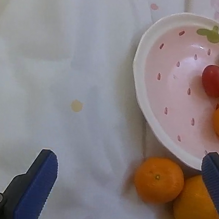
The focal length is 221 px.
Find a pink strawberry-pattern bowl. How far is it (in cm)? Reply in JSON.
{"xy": [145, 53], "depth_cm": 23.2}
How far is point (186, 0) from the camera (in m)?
0.290
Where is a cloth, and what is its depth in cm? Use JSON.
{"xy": [74, 27], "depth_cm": 21.2}
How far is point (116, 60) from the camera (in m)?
0.228
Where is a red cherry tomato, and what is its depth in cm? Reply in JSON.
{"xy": [214, 80], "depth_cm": 24.0}
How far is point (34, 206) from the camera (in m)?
0.079
